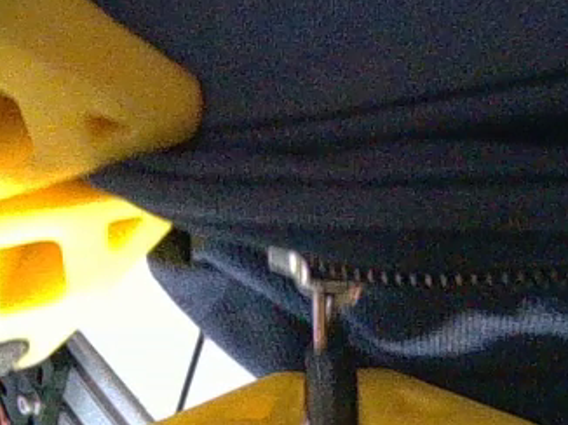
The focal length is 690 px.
**Give a pixel on the slider, and its distance along the optical axis in centimeters.**
column 311, row 276, 8.7 cm

